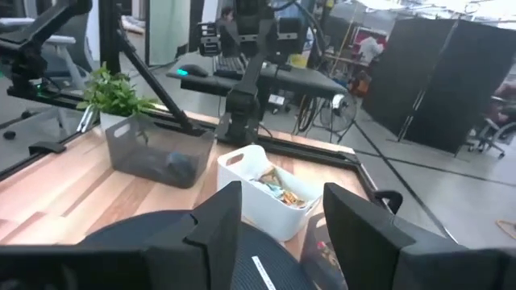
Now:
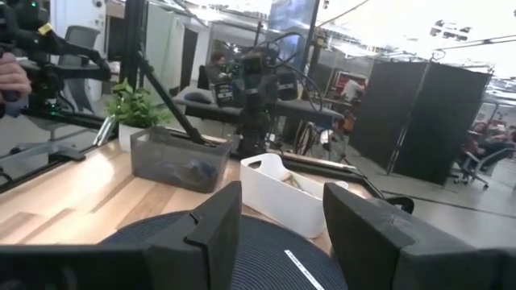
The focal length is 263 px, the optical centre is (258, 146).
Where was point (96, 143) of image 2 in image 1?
[80, 130]
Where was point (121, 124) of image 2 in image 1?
[101, 112]
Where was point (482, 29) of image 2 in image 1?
out of view
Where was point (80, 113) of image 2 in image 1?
[66, 94]
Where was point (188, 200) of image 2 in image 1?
[165, 197]
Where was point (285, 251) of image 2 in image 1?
[253, 258]
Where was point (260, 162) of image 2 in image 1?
[241, 155]
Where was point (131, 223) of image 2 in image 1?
[101, 228]
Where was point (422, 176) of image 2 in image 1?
[435, 143]
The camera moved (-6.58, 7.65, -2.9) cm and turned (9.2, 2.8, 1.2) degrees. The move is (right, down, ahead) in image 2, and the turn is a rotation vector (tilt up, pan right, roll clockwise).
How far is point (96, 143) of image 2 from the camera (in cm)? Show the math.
Match in image 1: (80, 130)
Lens distortion: small
Without the rotation = (80, 130) rotated by (-9.2, -2.8, -1.2) degrees = (60, 177)
Shift in x = 60 - 96 = -36 px
Pixels from centre = 60 - 258 = -198 px
Depth = (focal length × move right - pixels from centre × move ahead) / shift = (263 × (-6.58) - (-198) × (-2.9)) / (-36) = (-1730.54 - 574.2) / (-36) = -2304.74 / (-36) = 64.0 cm
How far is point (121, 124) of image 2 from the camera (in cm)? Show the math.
Match in image 1: (101, 112)
Lens distortion: small
Without the rotation = (101, 112) rotated by (-9.2, -2.8, -1.2) degrees = (84, 158)
Shift in x = 84 - 121 = -37 px
Pixels from centre = 84 - 258 = -174 px
Depth = (focal length × move right - pixels from centre × move ahead) / shift = (263 × (-6.58) - (-174) × (-2.9)) / (-37) = (-1730.54 - 504.6) / (-37) = -2235.14 / (-37) = 60.4 cm
